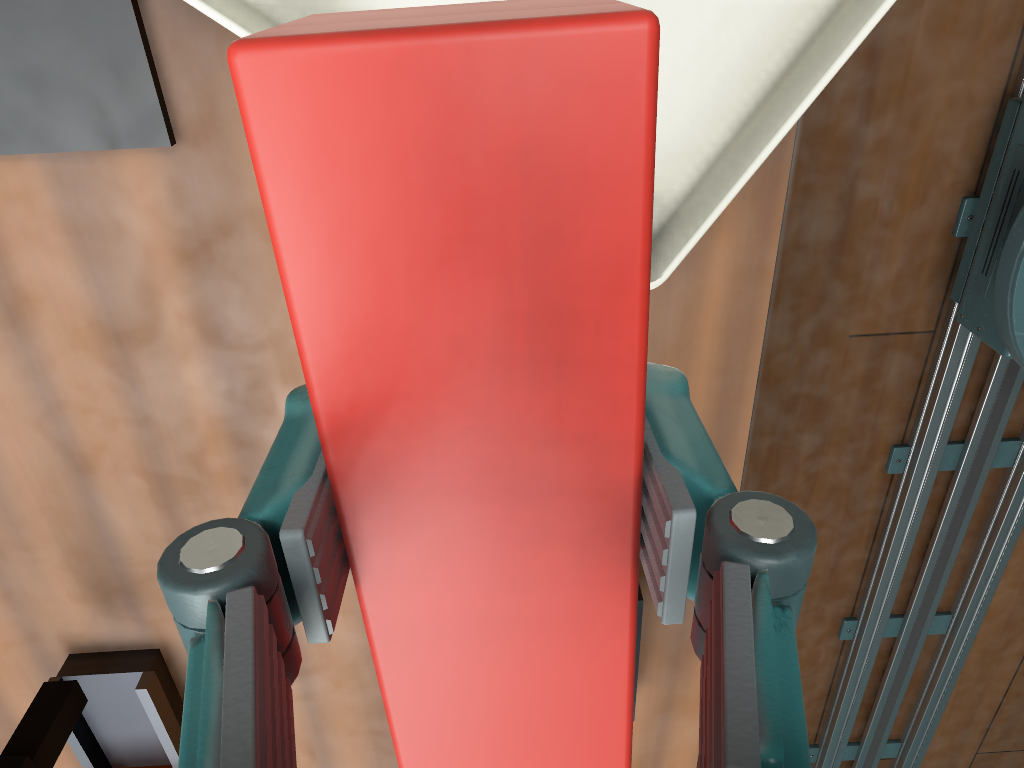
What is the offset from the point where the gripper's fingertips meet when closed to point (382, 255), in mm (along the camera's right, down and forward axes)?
(-13, -31, -42)

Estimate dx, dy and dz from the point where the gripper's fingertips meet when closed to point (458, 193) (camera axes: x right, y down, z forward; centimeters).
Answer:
(-0.3, -3.8, -4.6)

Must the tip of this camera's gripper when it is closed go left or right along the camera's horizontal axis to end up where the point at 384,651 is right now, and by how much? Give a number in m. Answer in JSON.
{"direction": "left", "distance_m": 0.019}

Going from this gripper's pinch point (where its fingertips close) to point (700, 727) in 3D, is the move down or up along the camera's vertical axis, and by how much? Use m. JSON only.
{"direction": "down", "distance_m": 0.031}

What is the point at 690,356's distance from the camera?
319 millimetres

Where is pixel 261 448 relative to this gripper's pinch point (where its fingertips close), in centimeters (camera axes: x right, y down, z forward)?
(-11.3, 1.6, 19.9)

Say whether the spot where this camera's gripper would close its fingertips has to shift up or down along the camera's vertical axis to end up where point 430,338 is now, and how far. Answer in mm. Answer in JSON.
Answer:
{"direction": "up", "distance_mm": 21}

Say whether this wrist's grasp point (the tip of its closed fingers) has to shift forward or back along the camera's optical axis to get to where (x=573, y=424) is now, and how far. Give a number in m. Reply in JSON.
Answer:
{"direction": "back", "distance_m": 0.027}

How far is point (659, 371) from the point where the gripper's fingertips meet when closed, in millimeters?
36

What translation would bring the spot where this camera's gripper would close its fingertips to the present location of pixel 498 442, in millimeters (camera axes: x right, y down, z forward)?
(2, -6, -26)

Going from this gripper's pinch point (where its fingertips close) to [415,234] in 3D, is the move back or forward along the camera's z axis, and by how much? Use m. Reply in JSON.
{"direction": "back", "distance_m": 0.043}

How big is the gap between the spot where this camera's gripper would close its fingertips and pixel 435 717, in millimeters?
53

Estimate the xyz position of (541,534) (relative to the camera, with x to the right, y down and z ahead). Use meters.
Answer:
(0.005, 0.025, 0.119)

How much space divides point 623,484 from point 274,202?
0.07 metres

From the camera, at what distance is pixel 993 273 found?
0.98 metres

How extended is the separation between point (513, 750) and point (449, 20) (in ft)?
0.44

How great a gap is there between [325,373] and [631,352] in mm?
44

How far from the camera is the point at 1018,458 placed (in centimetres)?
128.9

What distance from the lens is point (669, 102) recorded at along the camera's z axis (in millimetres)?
246

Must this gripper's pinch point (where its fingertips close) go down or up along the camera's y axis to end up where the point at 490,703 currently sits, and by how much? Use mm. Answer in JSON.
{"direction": "down", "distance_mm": 48}
